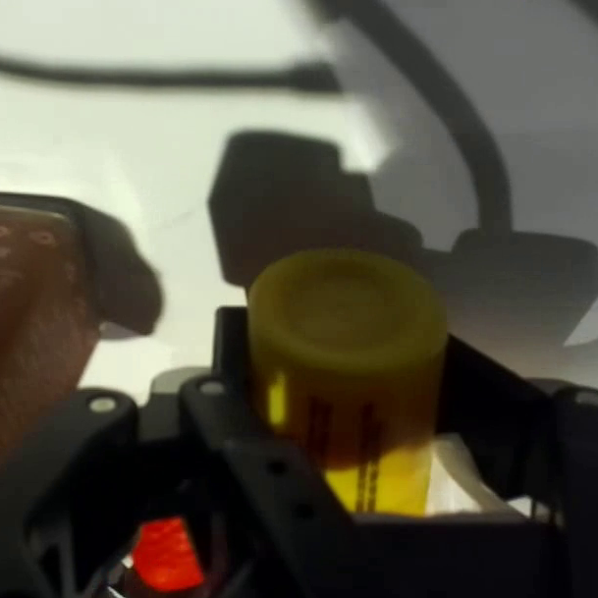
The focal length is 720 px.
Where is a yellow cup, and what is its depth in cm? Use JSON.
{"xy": [353, 316], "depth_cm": 14.2}
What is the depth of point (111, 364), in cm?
22.1
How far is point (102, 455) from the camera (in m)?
0.108
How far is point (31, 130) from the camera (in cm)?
16.5
